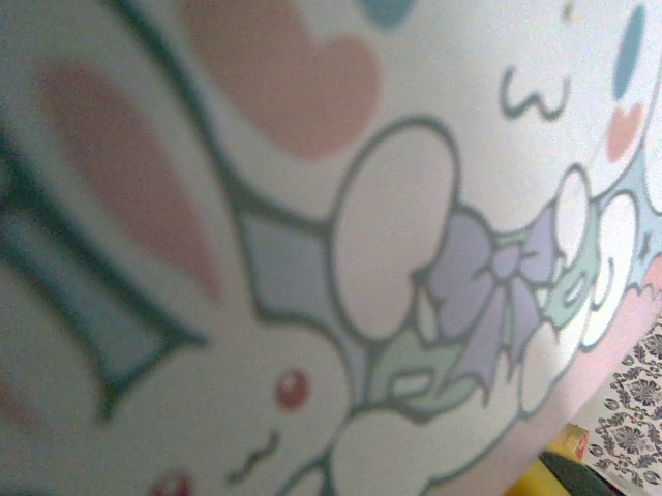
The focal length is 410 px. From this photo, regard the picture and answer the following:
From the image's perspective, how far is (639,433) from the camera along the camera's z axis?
479 mm

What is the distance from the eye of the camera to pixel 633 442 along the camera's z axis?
1.575ft

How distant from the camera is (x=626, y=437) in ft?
1.592
